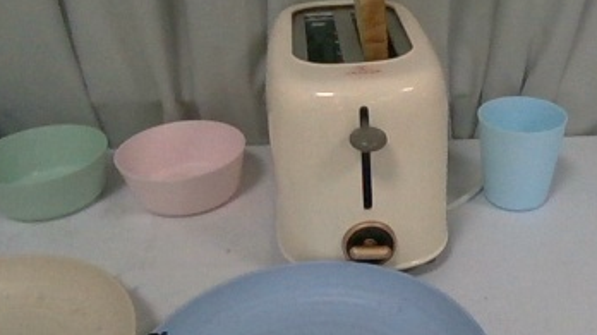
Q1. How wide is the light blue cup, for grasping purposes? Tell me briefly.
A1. It measures about 6.5 cm.

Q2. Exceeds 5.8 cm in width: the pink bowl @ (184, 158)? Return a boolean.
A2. True

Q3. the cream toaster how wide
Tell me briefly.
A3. Just about 12.7 cm.

